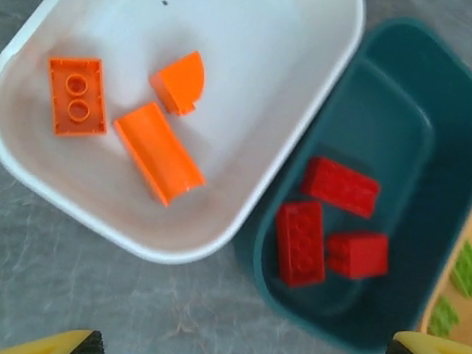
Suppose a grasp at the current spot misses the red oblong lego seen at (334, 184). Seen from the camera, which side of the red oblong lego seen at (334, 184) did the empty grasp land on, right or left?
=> left
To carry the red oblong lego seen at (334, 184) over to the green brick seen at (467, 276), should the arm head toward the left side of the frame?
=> no
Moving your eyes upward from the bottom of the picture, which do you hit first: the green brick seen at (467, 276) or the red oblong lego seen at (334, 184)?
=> the green brick
